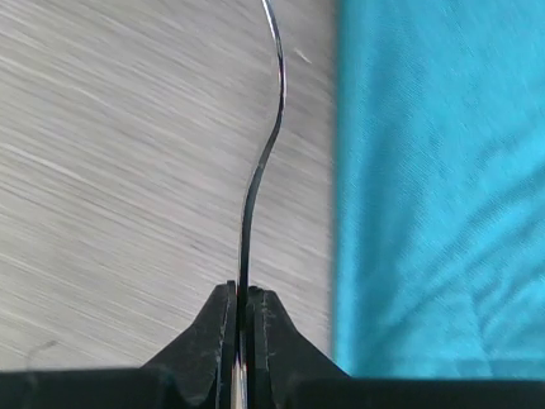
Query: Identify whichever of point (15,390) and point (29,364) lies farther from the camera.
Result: point (29,364)
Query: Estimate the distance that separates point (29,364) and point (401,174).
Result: 21.1 centimeters
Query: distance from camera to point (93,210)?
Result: 22.5 centimeters
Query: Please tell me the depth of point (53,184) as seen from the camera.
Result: 22.2 centimeters
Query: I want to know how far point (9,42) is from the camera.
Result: 20.3 centimeters
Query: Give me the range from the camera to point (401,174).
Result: 21.2 centimeters
